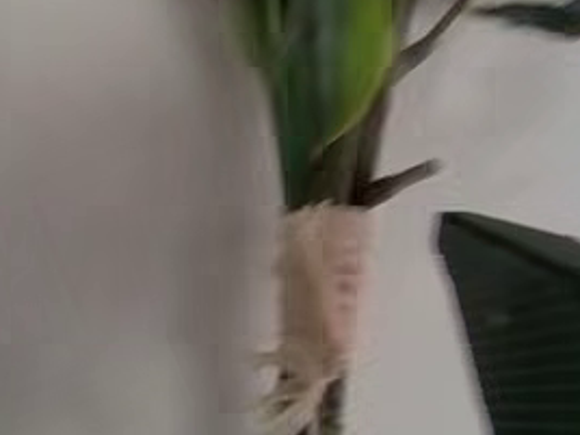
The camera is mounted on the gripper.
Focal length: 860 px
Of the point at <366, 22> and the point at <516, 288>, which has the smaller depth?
The point at <516, 288>.
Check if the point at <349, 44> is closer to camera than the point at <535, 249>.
No.
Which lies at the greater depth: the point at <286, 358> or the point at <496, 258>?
The point at <286, 358>.
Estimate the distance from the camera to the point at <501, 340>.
10 centimeters.
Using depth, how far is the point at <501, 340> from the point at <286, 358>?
4 centimeters.
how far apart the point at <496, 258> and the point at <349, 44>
5 centimeters.
